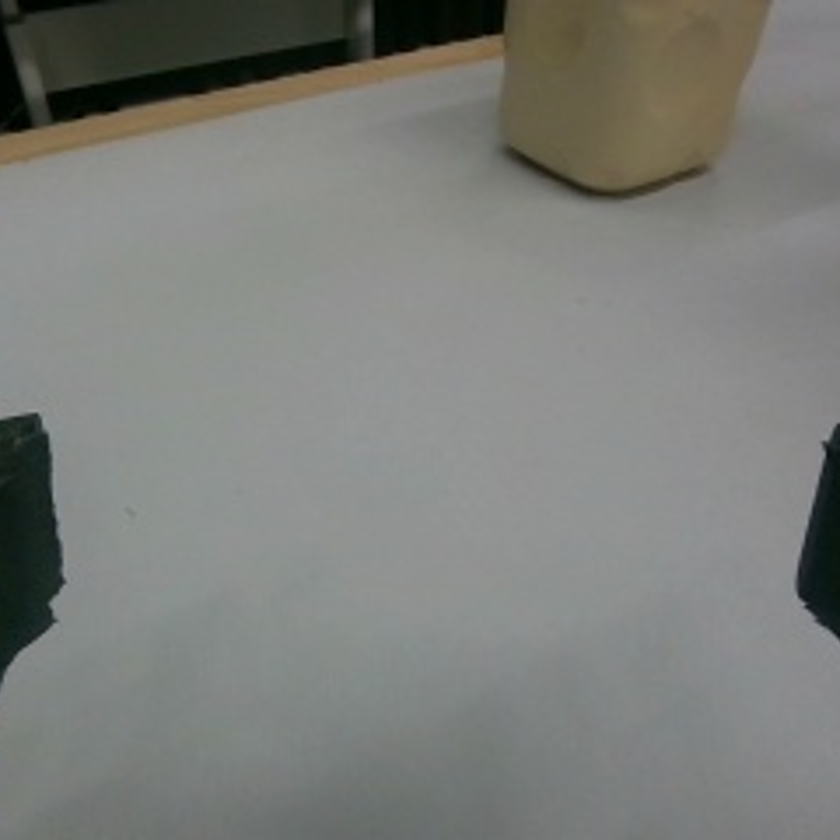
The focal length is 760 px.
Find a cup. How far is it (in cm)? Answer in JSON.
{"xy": [628, 82], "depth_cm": 28.6}
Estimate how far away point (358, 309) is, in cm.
26.2
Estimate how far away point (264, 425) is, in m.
0.219
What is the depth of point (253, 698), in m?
0.157
